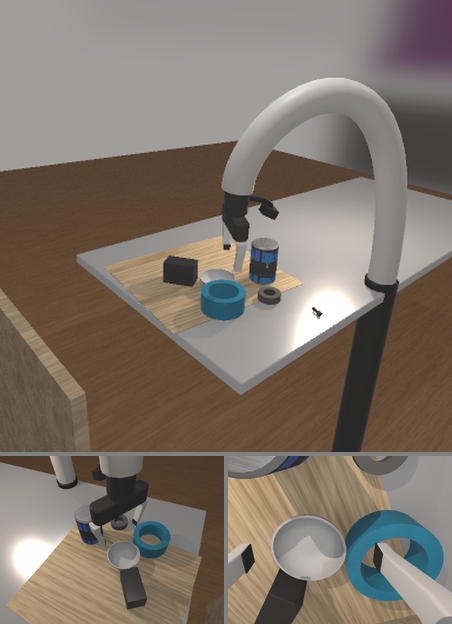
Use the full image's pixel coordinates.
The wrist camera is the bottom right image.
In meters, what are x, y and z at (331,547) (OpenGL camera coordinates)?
(-0.012, -0.010, -0.232)

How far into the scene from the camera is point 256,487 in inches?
7.68

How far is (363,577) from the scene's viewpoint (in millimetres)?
213

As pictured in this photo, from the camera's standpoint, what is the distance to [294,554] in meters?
0.234

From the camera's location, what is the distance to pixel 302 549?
0.235 metres

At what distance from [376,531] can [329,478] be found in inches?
3.29

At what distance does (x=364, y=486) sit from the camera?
0.664ft

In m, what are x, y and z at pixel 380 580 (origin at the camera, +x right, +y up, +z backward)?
(0.055, -0.054, -0.236)

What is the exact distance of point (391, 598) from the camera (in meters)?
0.223

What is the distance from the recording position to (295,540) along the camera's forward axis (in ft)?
0.745

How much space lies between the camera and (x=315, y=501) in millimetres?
207

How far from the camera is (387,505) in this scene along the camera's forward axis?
21.5 cm

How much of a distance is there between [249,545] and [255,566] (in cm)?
13.7

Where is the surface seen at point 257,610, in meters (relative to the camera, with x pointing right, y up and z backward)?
(-0.152, -0.130, -0.295)

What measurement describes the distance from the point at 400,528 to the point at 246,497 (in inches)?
7.41
